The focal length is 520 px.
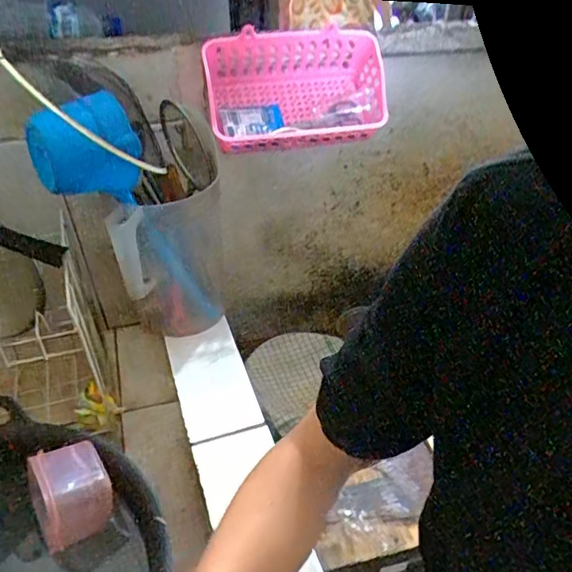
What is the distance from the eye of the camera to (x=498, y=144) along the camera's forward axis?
1.036 metres

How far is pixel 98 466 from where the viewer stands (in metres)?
0.606

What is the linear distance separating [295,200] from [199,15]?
37.5 cm

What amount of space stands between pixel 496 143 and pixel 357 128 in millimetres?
389

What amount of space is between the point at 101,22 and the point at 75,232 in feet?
1.017

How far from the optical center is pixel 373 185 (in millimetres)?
1040

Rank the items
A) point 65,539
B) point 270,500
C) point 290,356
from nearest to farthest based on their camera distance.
point 270,500
point 65,539
point 290,356

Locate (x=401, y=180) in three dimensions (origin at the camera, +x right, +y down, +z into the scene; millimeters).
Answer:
(233, -212, 1049)

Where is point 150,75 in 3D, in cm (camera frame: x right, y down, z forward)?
(-18.9, -29.4, 72.7)

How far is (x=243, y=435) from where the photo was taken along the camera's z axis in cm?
68.7

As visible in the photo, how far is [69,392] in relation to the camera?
0.903 m

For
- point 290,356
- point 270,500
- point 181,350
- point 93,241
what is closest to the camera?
point 270,500

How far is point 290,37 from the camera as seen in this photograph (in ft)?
2.490

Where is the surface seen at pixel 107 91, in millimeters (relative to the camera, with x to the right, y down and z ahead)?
(-226, -246, 660)

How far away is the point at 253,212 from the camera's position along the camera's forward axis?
1.043 meters

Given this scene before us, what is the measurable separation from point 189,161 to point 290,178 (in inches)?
8.84

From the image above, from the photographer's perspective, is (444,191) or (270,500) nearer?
(270,500)

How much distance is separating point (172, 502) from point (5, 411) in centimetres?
26.5

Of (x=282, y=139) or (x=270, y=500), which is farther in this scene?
(x=282, y=139)

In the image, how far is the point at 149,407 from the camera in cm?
89.7

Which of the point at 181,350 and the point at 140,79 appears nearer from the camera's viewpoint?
the point at 140,79

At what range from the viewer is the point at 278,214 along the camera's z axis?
41.58 inches

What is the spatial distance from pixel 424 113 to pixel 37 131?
2.235 ft
